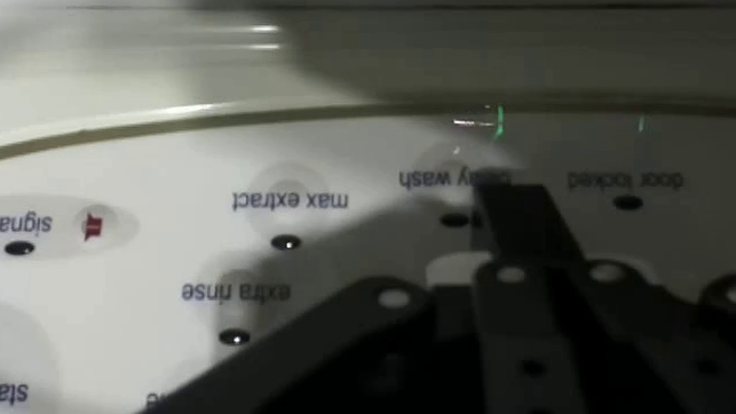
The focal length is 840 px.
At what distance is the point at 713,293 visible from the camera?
4.83 inches

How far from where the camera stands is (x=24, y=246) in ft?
0.591

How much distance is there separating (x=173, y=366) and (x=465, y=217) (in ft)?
0.220

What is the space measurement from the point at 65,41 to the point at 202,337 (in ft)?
0.260

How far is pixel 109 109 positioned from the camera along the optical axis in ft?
0.623

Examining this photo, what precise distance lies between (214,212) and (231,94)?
0.028 metres

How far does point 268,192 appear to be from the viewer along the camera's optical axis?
0.599 ft

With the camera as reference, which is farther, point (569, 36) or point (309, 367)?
point (569, 36)

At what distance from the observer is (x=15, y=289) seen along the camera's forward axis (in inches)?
6.99

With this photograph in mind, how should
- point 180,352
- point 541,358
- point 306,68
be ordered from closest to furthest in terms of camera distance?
point 541,358, point 180,352, point 306,68

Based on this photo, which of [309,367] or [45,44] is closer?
[309,367]

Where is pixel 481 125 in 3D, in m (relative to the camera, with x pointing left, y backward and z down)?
(-0.025, -0.187, -0.018)

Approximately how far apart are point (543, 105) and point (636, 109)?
21mm

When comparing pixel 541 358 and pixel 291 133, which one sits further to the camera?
pixel 291 133

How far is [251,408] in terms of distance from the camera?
3.89 inches

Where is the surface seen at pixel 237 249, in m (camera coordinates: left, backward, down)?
(0.028, -0.179, 0.009)

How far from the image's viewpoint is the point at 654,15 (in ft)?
0.643

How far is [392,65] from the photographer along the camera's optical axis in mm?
192

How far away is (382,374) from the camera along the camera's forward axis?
118 millimetres

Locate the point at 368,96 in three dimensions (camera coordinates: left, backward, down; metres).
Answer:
(0.000, -0.190, -0.025)

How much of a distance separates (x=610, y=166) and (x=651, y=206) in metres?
0.012

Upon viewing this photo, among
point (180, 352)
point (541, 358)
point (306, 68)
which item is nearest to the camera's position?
point (541, 358)

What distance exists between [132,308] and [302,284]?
0.116 feet
